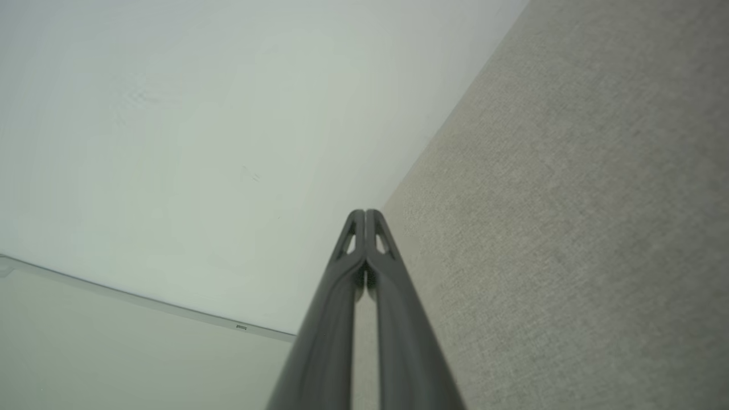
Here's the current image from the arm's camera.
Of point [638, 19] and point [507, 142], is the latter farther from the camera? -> Yes
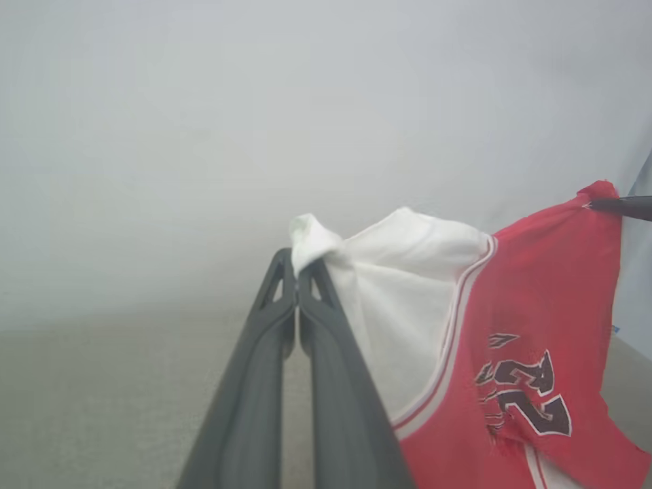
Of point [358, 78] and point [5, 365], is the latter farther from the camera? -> No
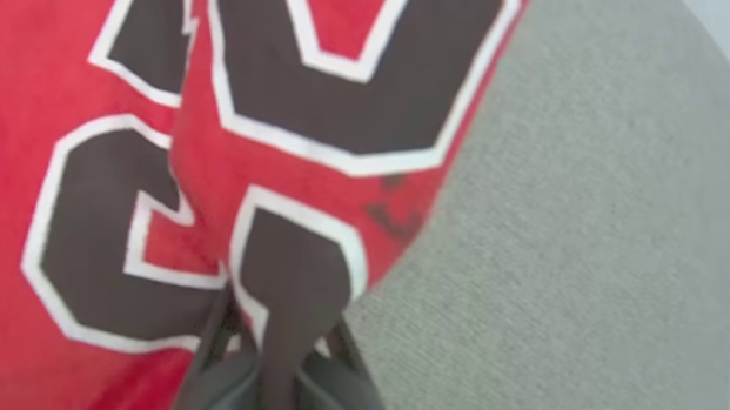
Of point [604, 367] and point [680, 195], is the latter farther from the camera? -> Yes
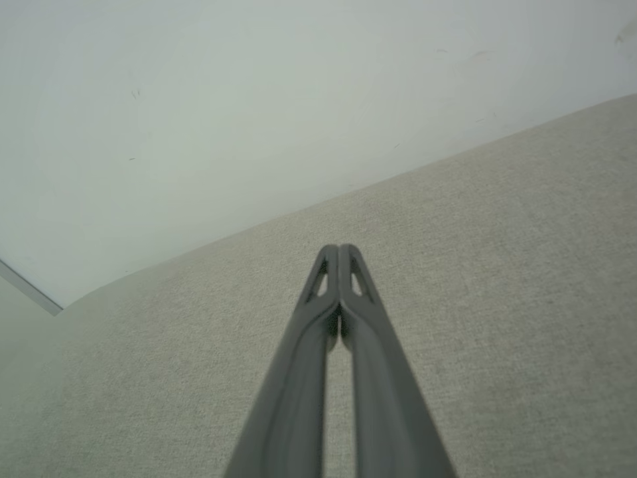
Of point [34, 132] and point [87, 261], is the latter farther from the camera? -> Yes
